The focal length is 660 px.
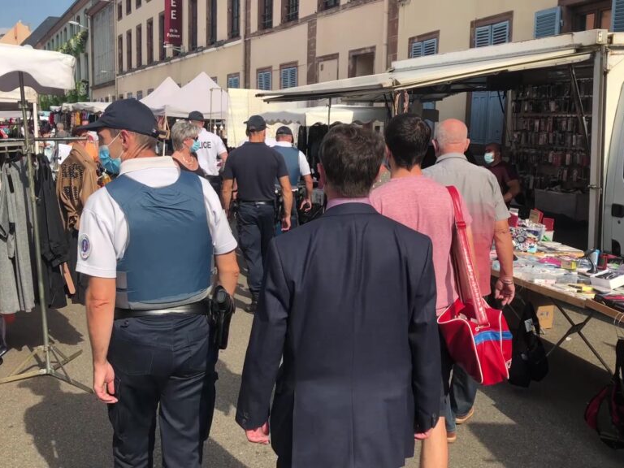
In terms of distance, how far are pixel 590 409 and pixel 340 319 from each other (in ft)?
8.50

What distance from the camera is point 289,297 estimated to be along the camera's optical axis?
2060 mm

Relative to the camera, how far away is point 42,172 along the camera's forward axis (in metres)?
5.15

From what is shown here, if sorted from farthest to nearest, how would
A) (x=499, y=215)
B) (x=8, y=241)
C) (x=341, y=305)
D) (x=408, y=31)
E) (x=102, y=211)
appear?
1. (x=408, y=31)
2. (x=8, y=241)
3. (x=499, y=215)
4. (x=102, y=211)
5. (x=341, y=305)

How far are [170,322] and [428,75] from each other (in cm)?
610

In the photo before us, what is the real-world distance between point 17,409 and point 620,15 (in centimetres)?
982

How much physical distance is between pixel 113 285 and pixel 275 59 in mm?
20016

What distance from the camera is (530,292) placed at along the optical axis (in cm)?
509

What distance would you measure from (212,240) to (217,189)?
635 centimetres

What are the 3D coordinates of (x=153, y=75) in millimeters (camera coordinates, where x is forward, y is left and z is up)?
(35354, 8477, 8519)

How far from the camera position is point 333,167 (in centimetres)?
216

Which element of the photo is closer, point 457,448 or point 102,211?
point 102,211

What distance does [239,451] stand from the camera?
385 cm

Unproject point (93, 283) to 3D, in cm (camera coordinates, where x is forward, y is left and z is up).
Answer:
(247, 82, -18)

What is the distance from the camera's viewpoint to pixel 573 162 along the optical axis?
10299 mm

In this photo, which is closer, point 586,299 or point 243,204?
point 586,299

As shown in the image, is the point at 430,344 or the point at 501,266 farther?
the point at 501,266

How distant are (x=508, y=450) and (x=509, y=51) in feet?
17.5

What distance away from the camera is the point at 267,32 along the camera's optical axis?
869 inches

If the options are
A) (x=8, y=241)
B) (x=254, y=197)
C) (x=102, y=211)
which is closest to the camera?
(x=102, y=211)

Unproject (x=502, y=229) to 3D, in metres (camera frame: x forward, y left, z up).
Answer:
(3.77, -1.09, 0.03)

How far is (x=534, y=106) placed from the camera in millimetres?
11103

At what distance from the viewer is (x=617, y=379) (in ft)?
12.6
